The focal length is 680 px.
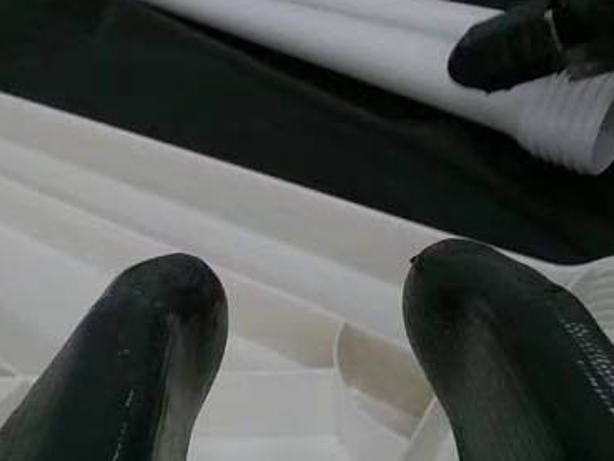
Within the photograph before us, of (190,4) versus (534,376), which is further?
(190,4)

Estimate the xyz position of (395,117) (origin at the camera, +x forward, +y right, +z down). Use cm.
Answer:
(39.3, 4.9, -6.5)

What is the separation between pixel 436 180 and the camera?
0.349 m

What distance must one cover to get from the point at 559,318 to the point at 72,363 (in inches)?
1.99

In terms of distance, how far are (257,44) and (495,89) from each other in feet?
0.749

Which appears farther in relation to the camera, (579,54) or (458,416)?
(579,54)

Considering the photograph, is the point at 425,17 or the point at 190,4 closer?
the point at 425,17

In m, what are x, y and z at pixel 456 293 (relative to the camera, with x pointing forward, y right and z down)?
(0.085, 0.018, 0.008)

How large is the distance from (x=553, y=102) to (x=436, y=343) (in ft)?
0.822

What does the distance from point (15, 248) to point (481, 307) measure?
251mm

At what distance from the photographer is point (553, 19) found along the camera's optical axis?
0.246 meters

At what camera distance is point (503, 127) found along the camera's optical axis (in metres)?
0.344

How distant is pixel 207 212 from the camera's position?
0.287m

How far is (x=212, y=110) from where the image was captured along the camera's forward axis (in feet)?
1.370

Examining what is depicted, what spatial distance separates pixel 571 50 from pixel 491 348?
201 millimetres

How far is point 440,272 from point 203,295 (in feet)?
0.102

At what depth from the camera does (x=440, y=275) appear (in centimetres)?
9.1

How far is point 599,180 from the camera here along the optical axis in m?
0.342

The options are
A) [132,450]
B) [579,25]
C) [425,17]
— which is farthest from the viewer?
[425,17]

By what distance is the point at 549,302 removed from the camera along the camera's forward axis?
7.6cm

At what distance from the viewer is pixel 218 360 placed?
97 mm

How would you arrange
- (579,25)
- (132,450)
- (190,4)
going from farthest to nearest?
(190,4), (579,25), (132,450)

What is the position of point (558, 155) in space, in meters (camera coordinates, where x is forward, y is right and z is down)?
(0.324, 0.116, -0.035)
